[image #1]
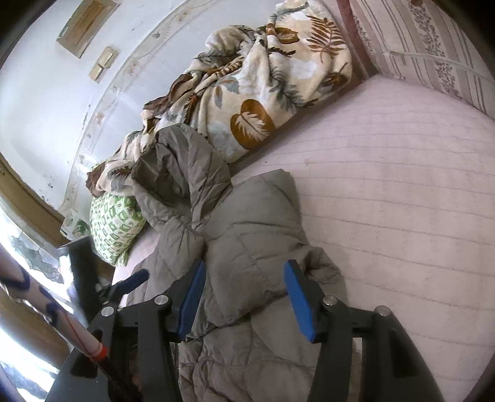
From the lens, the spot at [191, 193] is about 16.5 inches away.
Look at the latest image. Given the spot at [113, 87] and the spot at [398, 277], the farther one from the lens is the spot at [113, 87].
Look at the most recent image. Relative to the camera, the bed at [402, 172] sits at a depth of 7.6 inches.
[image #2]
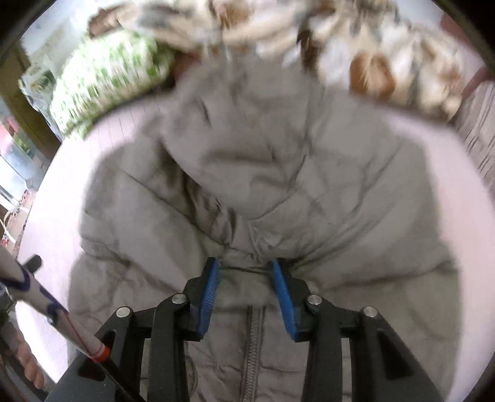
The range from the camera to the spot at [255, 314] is 6.0 inches.
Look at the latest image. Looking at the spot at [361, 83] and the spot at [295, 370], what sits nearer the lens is the spot at [295, 370].
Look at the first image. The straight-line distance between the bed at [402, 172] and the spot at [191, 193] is 16.2 inches.
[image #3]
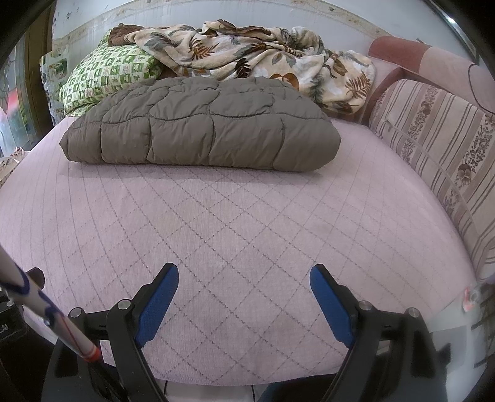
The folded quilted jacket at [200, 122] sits 9.7 inches from the camera.
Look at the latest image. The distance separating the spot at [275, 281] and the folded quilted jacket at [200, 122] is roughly 9.0 inches.
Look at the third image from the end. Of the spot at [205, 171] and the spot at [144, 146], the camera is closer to the spot at [205, 171].
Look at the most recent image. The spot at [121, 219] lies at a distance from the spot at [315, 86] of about 26.9 inches.
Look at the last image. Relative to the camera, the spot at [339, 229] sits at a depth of 9.4 inches.
